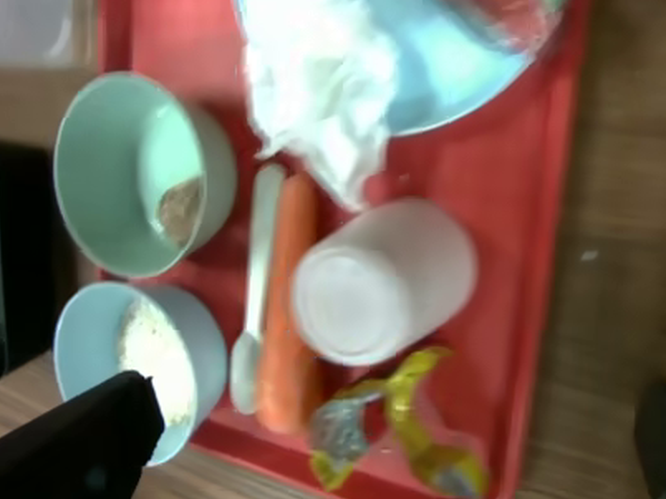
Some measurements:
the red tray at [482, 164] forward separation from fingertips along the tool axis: 7.6in.
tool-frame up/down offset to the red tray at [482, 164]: Down by 1.1in.
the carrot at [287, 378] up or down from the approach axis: Down.
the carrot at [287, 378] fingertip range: 9.0in.
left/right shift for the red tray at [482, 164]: Right by 1.9in.
